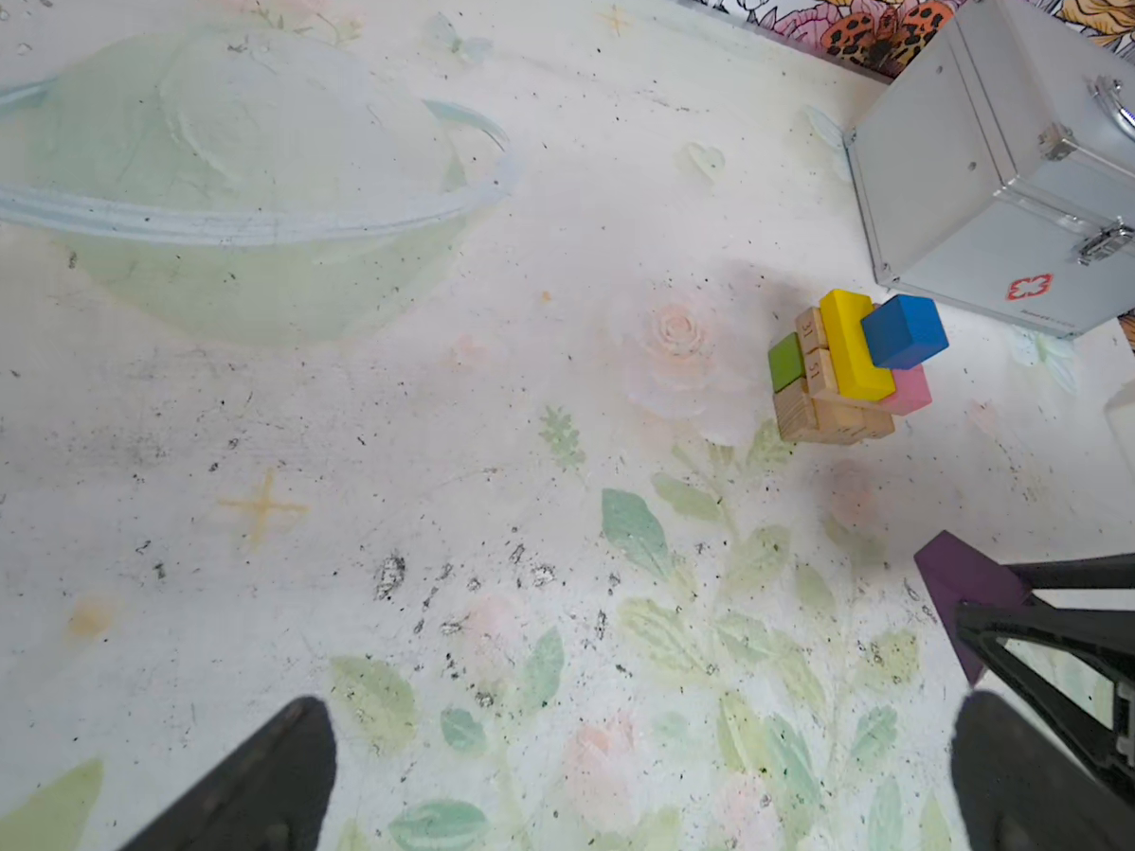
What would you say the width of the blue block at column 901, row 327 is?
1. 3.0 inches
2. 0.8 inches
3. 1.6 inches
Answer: 3
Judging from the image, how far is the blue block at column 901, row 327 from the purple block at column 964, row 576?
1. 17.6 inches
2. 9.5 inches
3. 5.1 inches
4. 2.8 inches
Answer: 3
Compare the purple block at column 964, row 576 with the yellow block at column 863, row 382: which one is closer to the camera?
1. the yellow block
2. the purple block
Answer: 2
